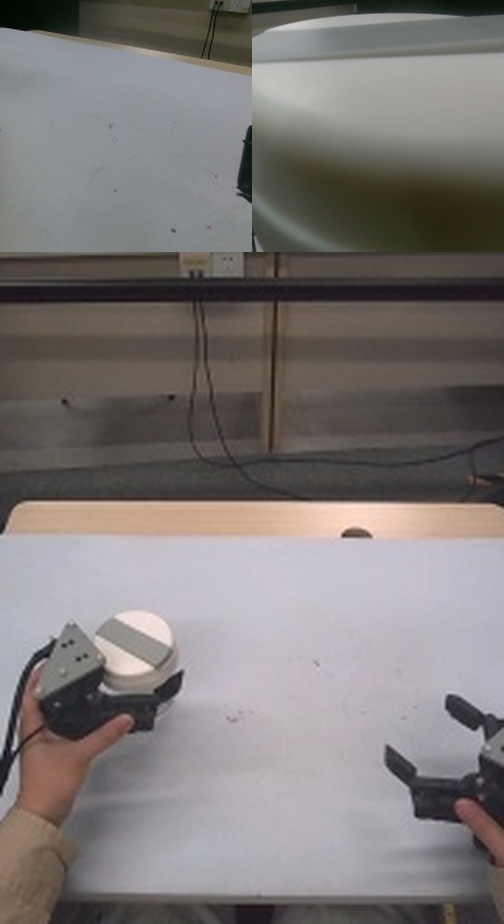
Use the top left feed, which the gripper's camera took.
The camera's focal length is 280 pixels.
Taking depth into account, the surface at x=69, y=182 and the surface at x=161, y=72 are 10 in apart.
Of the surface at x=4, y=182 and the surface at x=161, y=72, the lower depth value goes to the surface at x=4, y=182.
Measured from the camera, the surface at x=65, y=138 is 10 in away.
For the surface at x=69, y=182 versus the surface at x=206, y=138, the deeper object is the surface at x=206, y=138.
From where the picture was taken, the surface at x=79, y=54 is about 18 in away.
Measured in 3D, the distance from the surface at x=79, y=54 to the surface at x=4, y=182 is 12 in.
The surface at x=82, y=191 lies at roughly 8 in from the camera.
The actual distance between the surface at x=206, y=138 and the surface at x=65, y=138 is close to 5 in.
